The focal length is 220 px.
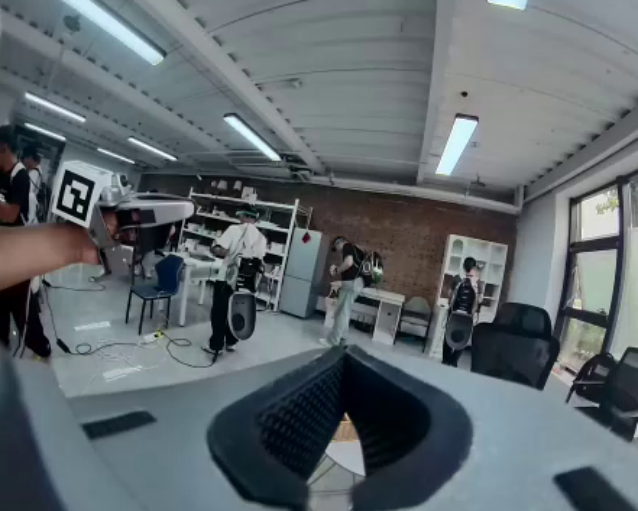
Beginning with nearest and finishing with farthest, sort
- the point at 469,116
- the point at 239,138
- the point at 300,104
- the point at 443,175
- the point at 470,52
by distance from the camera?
the point at 470,52 → the point at 469,116 → the point at 300,104 → the point at 443,175 → the point at 239,138

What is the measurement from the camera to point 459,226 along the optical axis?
11.033 feet

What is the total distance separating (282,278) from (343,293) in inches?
56.24

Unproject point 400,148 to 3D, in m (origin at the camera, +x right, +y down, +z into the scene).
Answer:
(1.160, -1.562, 2.824)

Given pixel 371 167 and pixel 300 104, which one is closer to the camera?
pixel 300 104

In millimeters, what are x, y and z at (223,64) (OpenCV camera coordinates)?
(-1000, -1850, 1652)

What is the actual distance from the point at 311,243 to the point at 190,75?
2.977 m

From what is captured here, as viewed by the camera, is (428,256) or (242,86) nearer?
(242,86)

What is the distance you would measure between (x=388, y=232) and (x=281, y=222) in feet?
7.239

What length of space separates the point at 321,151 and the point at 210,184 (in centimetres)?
308.9

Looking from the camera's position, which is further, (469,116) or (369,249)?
(369,249)

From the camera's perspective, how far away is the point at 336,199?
4.230m

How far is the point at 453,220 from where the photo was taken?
3401 millimetres

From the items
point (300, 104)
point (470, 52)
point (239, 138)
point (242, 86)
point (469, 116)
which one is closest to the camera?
point (470, 52)

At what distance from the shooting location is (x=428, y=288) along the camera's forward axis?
3.552 meters

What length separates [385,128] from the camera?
2.422 m

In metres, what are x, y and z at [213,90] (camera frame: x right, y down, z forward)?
(-1.409, -2.067, 2.264)

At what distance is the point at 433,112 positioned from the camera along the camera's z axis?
161.6cm

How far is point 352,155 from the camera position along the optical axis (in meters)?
3.480

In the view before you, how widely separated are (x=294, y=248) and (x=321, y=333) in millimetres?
1505

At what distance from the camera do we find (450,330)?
7.967ft

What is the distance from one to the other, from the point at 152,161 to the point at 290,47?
18.672ft

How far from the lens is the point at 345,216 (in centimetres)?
415.2
